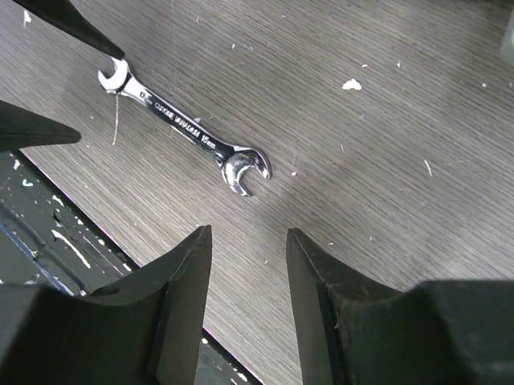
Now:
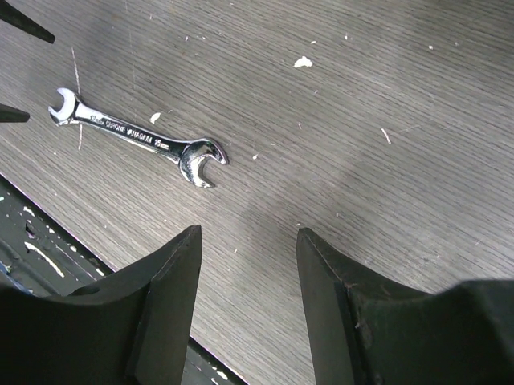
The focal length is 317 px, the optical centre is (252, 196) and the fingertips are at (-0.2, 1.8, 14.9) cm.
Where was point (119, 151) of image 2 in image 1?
[155, 151]
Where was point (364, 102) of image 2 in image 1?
[410, 132]
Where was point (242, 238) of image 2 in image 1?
[273, 250]
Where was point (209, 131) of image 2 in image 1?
[249, 142]
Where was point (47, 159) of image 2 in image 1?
[80, 151]
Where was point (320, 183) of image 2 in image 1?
[357, 206]
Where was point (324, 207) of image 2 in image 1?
[358, 230]
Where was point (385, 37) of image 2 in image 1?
[438, 69]
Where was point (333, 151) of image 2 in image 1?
[374, 177]
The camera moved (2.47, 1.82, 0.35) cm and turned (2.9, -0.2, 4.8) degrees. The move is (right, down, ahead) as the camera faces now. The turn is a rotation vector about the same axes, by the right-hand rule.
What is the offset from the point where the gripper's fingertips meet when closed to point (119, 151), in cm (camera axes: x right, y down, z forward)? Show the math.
Same point in image 1: (155, 151)
Lens distortion: small
Corrected for the turn = (155, 151) rotated by (-2.9, 0.2, -4.8) degrees = (154, 175)
Disparity in x = 154 − 119 = 35 px
Pixels from centre = 154 − 252 = -98 px
Depth = (focal length × move right − pixels from centre × move ahead) / disparity = (317 × 2.47 − (-98) × 0.35) / 35 = (782.99 − (-34.3)) / 35 = 817.29 / 35 = 23.4 cm
Right of the camera = (x − centre x) × depth / focal length = (119 − 252) × 23.4 / 317 = -9.8 cm
Down from the camera = (y − centre y) × depth / focal length = (151 − 196) × 23.4 / 317 = -3.3 cm
From the fingertips = (right, down, depth) − fingertips = (-9.8, -3.3, 23.4) − (-0.2, 1.8, 14.9) = (-9.6, -5.1, 8.5) cm
Is that point where the fingertips would close? no
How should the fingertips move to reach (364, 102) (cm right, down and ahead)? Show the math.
Same point in image 1: (410, 132)
Lens distortion: small
Corrected for the turn = (410, 132) rotated by (-2.9, 0.2, -4.8) degrees = (405, 136)
Disparity in x = 405 − 364 = 41 px
Pixels from centre = 405 − 252 = 153 px
Depth = (focal length × move right − pixels from centre × move ahead) / disparity = (317 × 2.47 − 153 × 0.35) / 41 = (782.99 − 53.55) / 41 = 729.44 / 41 = 17.8 cm
Right of the camera = (x − centre x) × depth / focal length = (364 − 252) × 17.8 / 317 = 6.3 cm
Down from the camera = (y − centre y) × depth / focal length = (102 − 196) × 17.8 / 317 = -5.3 cm
From the fingertips = (right, down, depth) − fingertips = (6.3, -5.3, 17.8) − (-0.2, 1.8, 14.9) = (6.5, -7.1, 2.9) cm
Is that point where the fingertips would close? no
